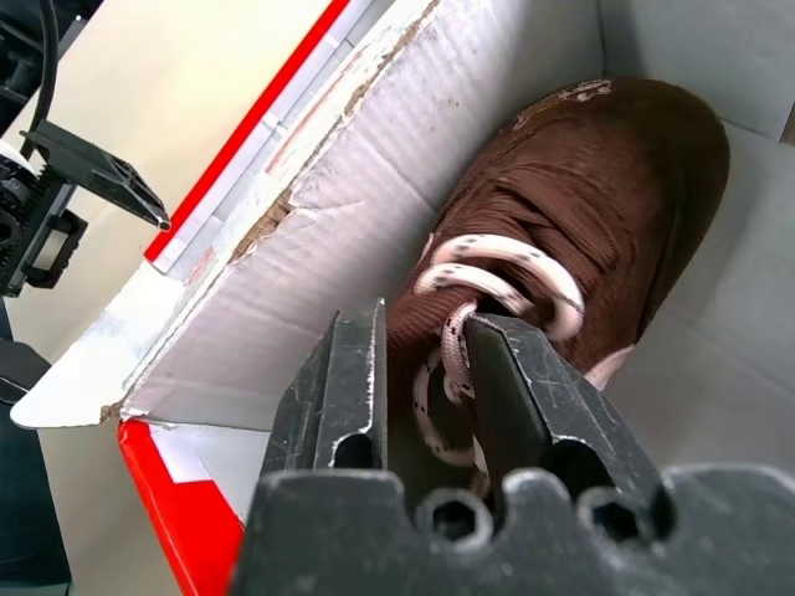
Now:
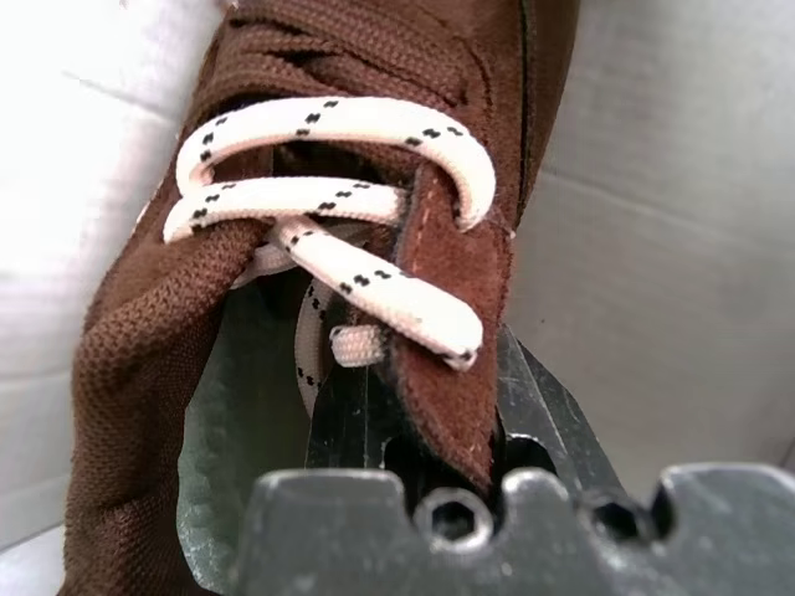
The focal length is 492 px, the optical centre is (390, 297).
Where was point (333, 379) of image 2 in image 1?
on the gripper
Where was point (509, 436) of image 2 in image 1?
on the gripper
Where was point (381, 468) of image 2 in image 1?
on the gripper
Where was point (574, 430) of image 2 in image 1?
on the gripper
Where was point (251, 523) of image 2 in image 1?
on the gripper
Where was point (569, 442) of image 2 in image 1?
on the gripper
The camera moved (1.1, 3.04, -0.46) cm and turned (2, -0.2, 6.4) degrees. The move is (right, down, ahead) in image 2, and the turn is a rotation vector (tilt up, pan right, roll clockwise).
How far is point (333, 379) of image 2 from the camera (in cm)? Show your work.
In image 1: it moves with the camera, so can't triangulate
Depth by eye: about 6.6 cm
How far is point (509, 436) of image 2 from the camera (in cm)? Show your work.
In image 1: it moves with the camera, so can't triangulate
Depth by eye: about 5.9 cm
